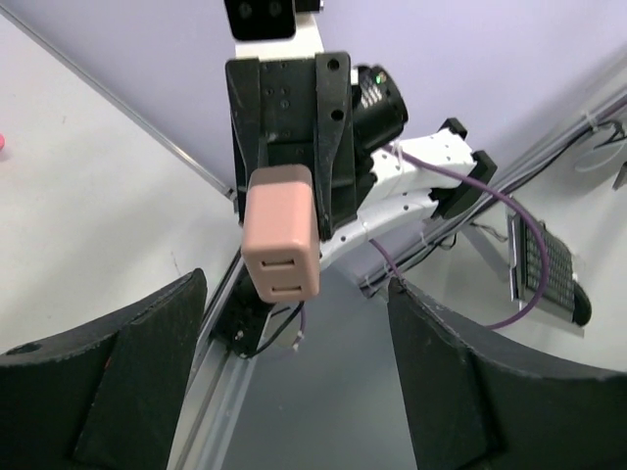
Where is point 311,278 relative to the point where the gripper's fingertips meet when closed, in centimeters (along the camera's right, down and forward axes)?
(0.6, -0.2, 0.2)

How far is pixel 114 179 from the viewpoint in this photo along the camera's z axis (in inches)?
22.66

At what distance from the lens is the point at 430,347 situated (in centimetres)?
9.6

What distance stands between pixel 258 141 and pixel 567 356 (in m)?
1.248

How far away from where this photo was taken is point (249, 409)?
485 mm

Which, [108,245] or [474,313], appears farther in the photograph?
[474,313]

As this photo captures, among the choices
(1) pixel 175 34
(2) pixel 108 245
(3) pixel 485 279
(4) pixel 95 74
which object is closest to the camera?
(2) pixel 108 245

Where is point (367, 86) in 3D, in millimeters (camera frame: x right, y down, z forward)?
(45, -121, 306)

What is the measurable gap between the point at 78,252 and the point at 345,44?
0.537 meters

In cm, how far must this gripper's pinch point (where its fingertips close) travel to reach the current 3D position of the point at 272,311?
47.3

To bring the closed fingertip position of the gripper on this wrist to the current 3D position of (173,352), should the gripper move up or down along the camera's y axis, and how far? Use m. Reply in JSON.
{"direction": "down", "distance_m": 0.017}

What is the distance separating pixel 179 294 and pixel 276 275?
4.0 cm

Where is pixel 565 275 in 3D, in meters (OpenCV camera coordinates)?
(0.507, 0.076, 0.758)

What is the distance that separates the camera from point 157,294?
116 mm

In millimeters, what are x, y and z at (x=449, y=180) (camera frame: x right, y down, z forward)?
(172, -71, 481)

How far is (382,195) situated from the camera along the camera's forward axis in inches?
16.91

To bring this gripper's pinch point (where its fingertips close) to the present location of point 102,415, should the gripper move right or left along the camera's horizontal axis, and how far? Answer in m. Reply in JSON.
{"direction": "left", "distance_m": 0.037}

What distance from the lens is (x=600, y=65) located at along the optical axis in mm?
647

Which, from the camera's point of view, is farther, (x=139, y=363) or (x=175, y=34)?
(x=175, y=34)

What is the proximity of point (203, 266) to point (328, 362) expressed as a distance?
0.863 ft

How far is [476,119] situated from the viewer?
2.348 feet

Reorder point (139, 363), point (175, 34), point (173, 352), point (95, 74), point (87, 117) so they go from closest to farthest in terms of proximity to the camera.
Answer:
1. point (139, 363)
2. point (173, 352)
3. point (87, 117)
4. point (175, 34)
5. point (95, 74)

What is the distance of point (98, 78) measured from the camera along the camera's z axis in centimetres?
73.8

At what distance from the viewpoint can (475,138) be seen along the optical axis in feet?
2.407

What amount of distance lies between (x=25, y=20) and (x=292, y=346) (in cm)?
75.7

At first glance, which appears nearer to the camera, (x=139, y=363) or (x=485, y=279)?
(x=139, y=363)

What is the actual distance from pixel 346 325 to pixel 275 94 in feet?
1.959
